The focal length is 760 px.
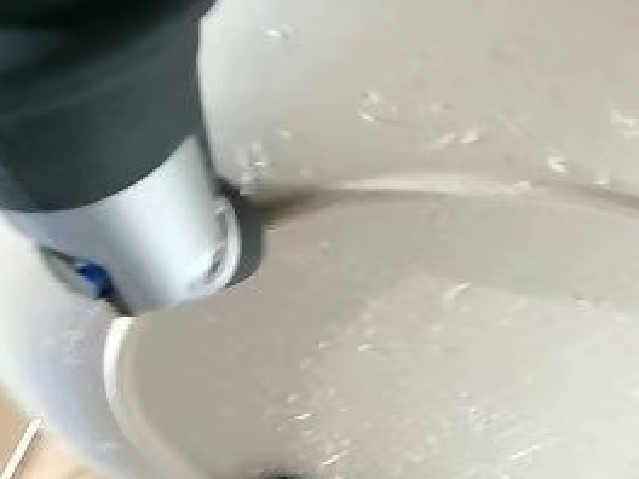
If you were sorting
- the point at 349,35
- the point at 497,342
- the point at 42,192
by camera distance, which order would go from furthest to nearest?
the point at 497,342 → the point at 349,35 → the point at 42,192

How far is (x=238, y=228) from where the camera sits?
0.116 meters

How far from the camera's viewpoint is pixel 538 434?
17.3 cm

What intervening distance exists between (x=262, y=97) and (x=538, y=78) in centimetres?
4.1

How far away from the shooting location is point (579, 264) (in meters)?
0.129

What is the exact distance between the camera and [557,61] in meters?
0.109

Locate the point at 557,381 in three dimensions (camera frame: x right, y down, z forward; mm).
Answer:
(48, 28, 157)

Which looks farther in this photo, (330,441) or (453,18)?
(330,441)

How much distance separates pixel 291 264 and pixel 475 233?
0.032 metres

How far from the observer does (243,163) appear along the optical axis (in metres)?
0.116

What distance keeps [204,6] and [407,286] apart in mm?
80

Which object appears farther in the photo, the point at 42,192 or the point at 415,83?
the point at 415,83

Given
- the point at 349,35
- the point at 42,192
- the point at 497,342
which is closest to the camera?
the point at 42,192

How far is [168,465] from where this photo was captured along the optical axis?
0.184m

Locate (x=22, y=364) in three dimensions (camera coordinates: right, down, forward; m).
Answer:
(-0.061, 0.025, 0.163)

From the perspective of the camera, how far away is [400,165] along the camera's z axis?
0.379 ft

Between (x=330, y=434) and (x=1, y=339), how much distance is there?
0.073m

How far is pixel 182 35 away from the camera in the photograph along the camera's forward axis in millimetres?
67

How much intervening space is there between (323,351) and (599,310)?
2.06 inches

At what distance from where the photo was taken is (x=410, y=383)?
160mm

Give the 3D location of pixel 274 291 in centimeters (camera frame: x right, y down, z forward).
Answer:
(-0.8, 0.9, 14.0)

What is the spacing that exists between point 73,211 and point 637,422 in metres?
0.132

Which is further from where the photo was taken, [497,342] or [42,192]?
[497,342]
